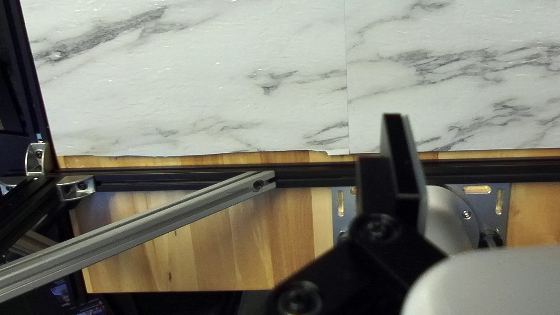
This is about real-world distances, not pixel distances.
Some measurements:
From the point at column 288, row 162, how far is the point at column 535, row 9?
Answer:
281 millimeters
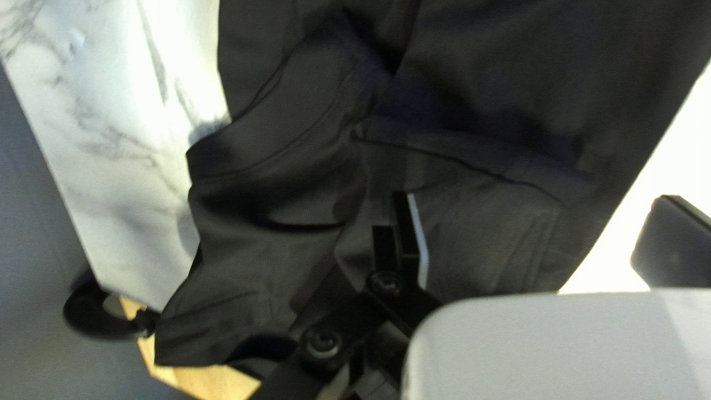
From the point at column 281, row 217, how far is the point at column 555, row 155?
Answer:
136 millimeters
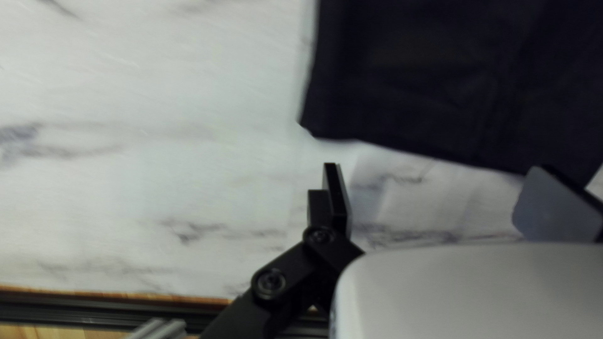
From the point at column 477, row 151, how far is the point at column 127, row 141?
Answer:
230 millimeters
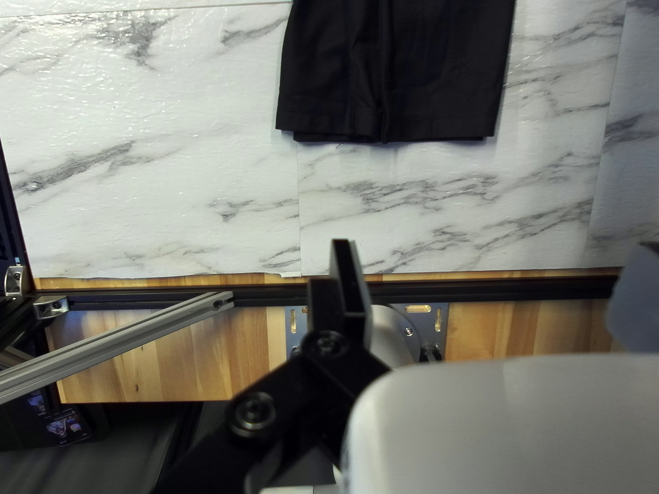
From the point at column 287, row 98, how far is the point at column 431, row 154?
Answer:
158 millimeters
